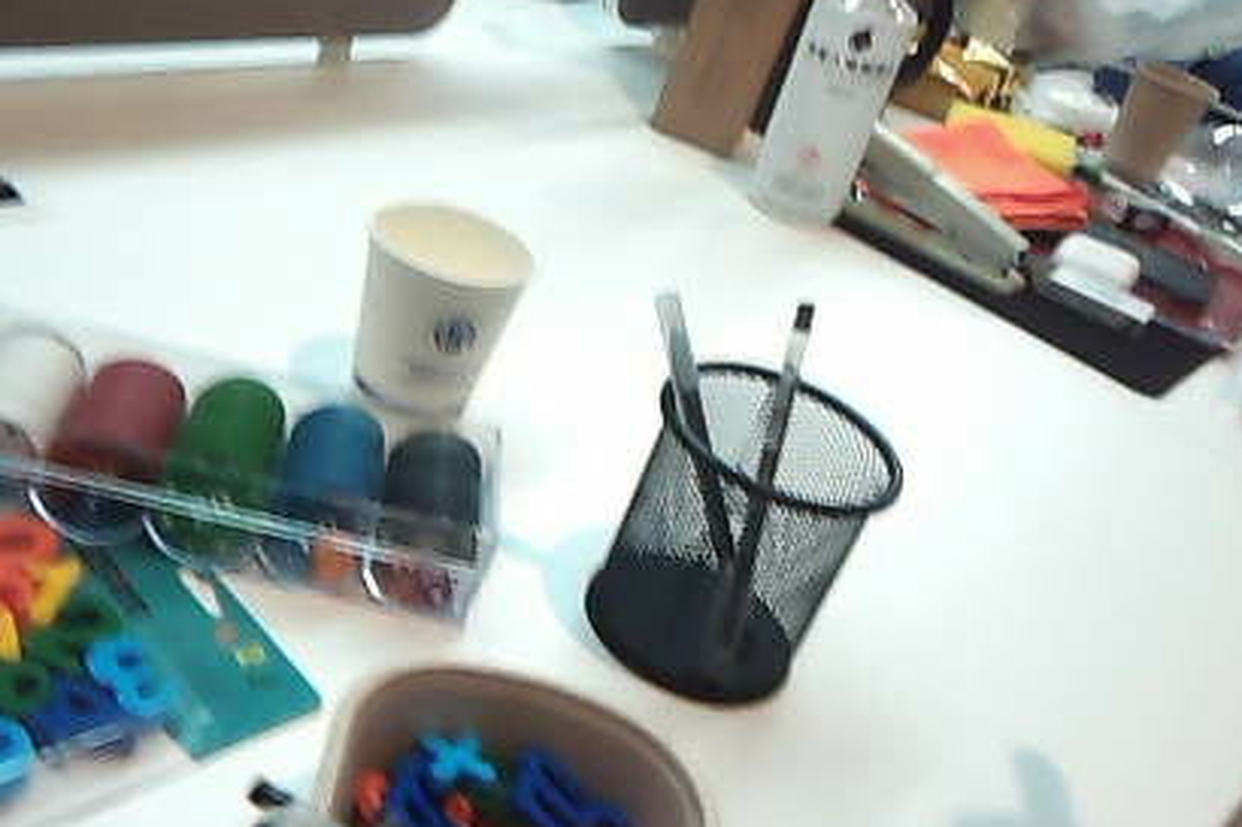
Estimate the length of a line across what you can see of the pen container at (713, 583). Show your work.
Real size: about 12.4 cm
Opposite edges: (684, 691), (802, 386)
Apparent size = sqrt((802 - 684)^2 + (691 - 386)^2) = 327 px
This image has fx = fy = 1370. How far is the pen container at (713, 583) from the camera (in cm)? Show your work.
Depth = focal length * real size / apparent size = 1370 * 12.4 / 327 = 52.0 cm
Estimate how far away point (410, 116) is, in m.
0.934
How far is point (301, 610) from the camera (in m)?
0.490
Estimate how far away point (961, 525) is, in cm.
66.4
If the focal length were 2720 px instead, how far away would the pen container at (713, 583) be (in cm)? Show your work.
Depth = focal length * real size / apparent size = 2720 * 12.4 / 327 = 103.1 cm
